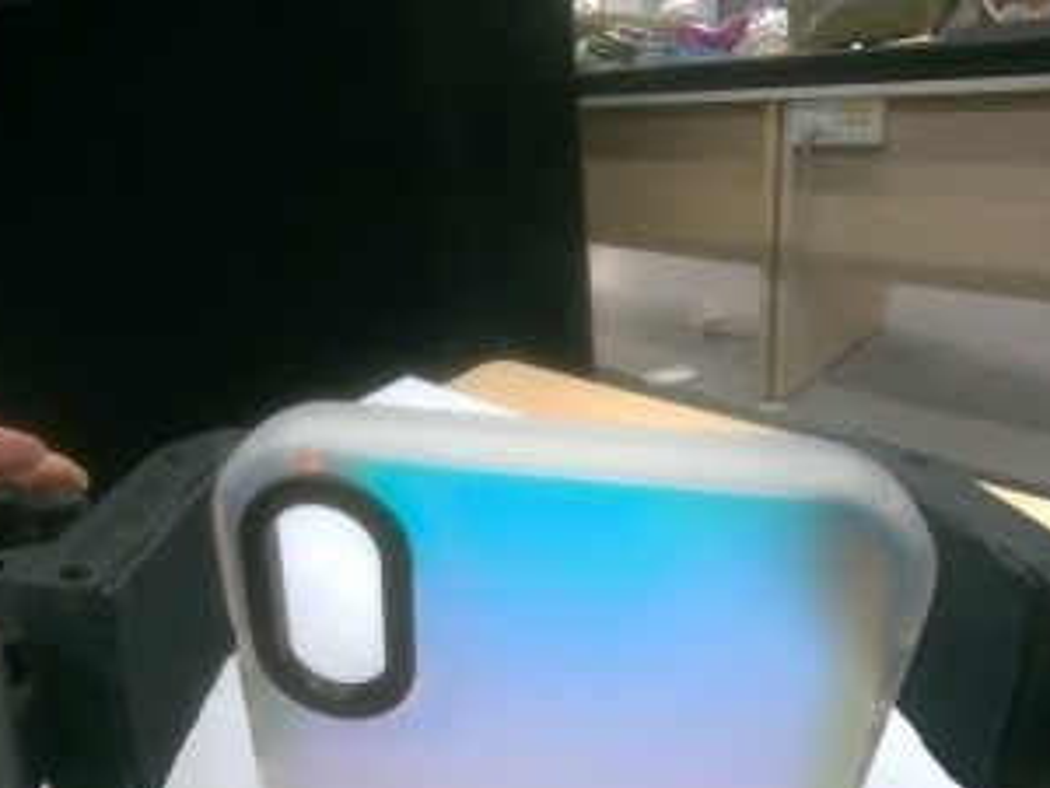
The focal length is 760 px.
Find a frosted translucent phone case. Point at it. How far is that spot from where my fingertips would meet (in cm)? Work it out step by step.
Where the fingertips would meet: at (526, 465), depth ≈ 11.2 cm
Frosted translucent phone case: at (652, 586), depth ≈ 7.7 cm
Forward = object depth - fingertip depth = 7.7 - 11.2 = -3.5 cm
Right of the fingertips ≈ 1.0 cm
Down from the fingertips ≈ 1.0 cm
Distance = sqrt(forward^2 + right^2 + down^2) = sqrt((-3.5)^2 + 1.0^2 + 1.0^2) = 3.8 cm
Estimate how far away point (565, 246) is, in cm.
143.6
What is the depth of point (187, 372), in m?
1.212
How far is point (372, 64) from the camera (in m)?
1.360
